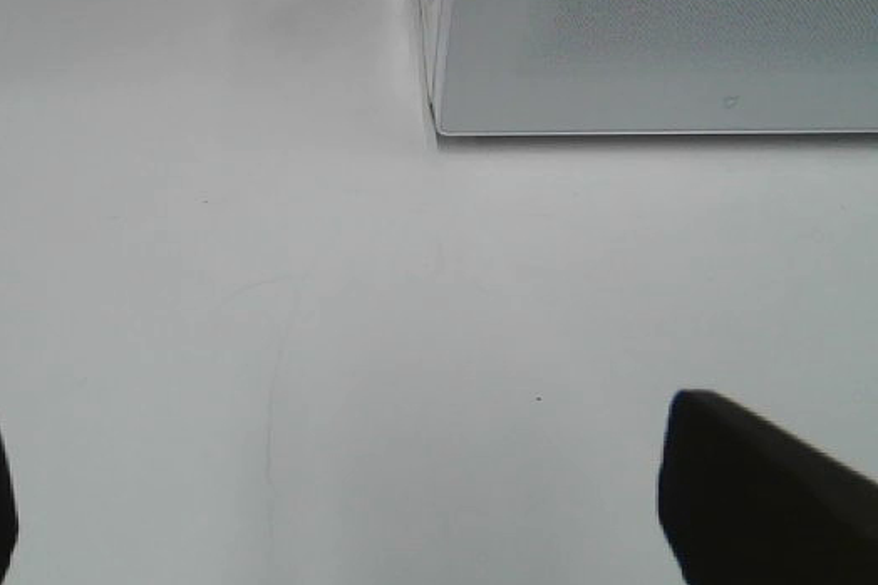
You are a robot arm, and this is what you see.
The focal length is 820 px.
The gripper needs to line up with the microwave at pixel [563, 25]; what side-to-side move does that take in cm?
13.2 cm right

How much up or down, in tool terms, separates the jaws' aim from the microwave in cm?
4.4 cm up

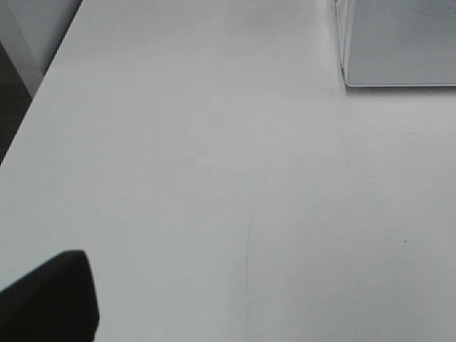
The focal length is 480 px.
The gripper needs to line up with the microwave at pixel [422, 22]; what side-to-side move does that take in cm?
13.4 cm right

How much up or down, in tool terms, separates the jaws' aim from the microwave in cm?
4.4 cm up

